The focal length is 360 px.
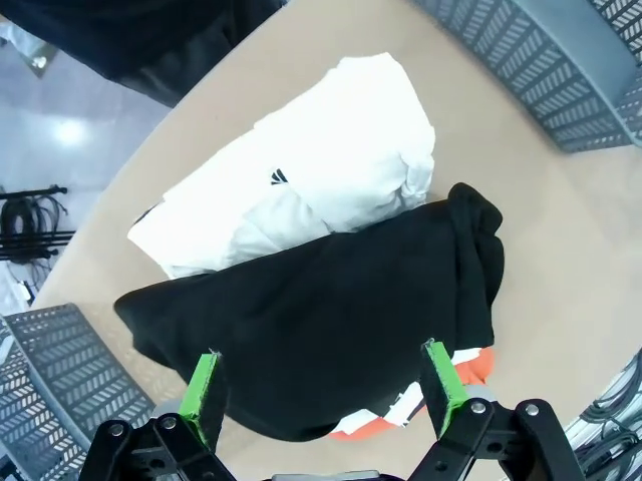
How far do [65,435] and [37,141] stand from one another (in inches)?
63.80

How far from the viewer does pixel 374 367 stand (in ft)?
0.630

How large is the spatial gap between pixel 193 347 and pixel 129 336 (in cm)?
27.2

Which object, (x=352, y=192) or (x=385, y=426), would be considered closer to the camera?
(x=352, y=192)

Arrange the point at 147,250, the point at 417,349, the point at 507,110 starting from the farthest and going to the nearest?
the point at 507,110
the point at 147,250
the point at 417,349

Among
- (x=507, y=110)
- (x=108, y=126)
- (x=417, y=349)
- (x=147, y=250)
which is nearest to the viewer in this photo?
(x=417, y=349)

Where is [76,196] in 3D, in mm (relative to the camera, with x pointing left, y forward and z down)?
(1084, 1350, -199)

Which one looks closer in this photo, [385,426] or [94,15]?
[385,426]

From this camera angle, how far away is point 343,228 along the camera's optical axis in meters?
0.211

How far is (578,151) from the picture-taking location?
29.2 cm

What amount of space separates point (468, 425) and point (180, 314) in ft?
0.492

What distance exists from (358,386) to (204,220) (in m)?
0.132

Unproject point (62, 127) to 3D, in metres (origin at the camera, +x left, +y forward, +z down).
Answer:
(1.216, 1.343, -0.538)

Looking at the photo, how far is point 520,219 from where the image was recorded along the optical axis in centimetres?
32.7

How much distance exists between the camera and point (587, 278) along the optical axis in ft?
1.053

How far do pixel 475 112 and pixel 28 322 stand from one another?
52.8 centimetres

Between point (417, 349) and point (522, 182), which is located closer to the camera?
point (417, 349)

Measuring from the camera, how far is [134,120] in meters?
1.289

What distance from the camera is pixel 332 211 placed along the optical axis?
8.02 inches

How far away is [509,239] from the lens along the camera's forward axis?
33.0cm

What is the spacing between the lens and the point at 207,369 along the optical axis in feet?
0.398

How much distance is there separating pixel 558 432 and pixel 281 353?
13.3 centimetres

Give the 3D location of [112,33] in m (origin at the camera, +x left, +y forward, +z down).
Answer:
(0.275, 0.368, -0.277)
